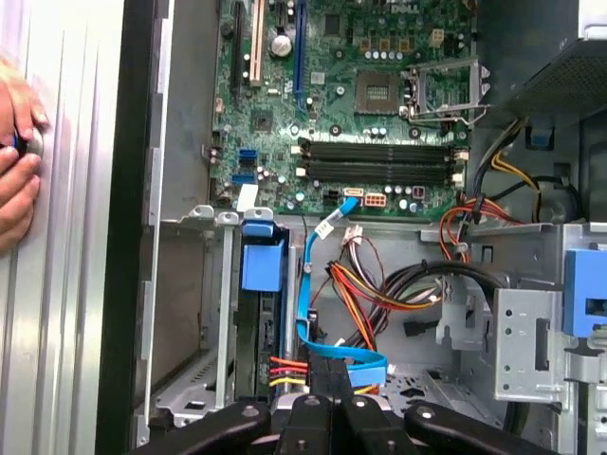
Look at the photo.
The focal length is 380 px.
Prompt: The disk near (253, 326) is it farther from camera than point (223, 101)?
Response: nope

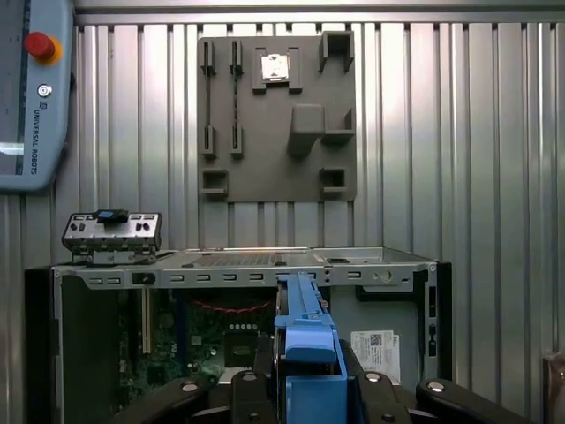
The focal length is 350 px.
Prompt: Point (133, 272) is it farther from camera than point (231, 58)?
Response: nope

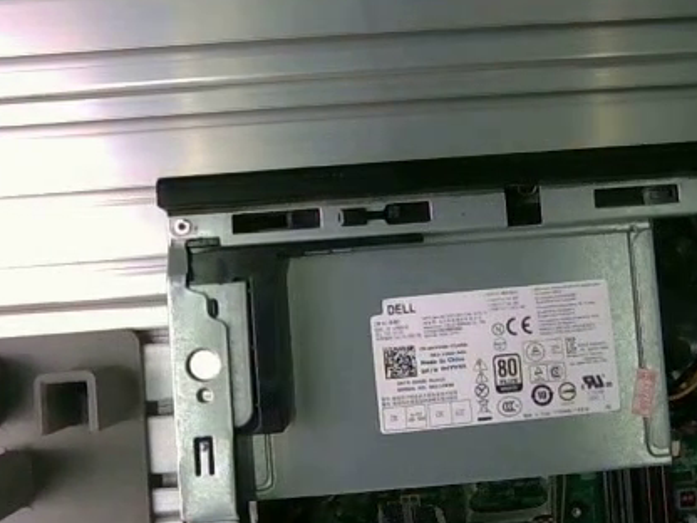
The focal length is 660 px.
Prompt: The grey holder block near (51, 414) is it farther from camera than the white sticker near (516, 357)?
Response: yep

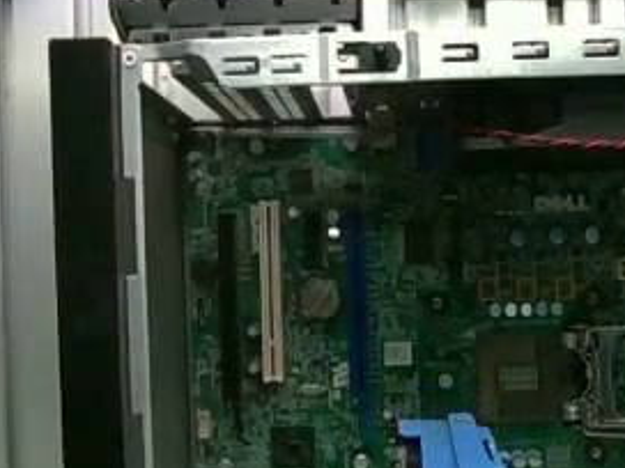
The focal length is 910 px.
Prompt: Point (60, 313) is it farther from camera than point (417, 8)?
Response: nope

